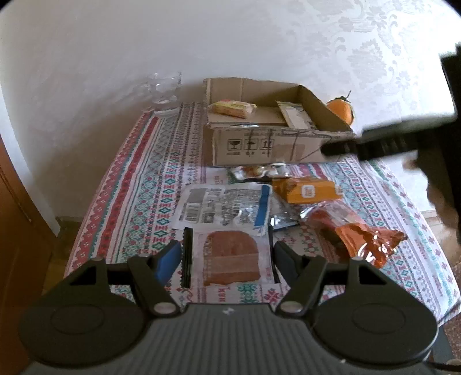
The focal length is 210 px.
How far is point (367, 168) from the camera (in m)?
0.372
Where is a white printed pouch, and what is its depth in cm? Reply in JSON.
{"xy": [225, 208], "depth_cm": 25.2}
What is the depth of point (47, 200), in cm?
68.7
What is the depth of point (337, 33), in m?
0.381
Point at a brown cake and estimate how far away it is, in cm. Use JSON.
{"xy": [230, 260], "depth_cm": 13.7}
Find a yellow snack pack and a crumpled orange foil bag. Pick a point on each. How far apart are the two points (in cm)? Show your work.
Yellow snack pack: pixel (232, 108), depth ~ 42.2 cm
Crumpled orange foil bag: pixel (354, 234), depth ~ 22.1 cm
Difference in the image plane ~ 26.6 cm
Depth difference = 42.2 - 22.1 = 20.1 cm
Total distance = sqrt(difference in the image plane**2 + depth difference**2) = sqrt(26.6**2 + 20.1**2) = 33.3 cm
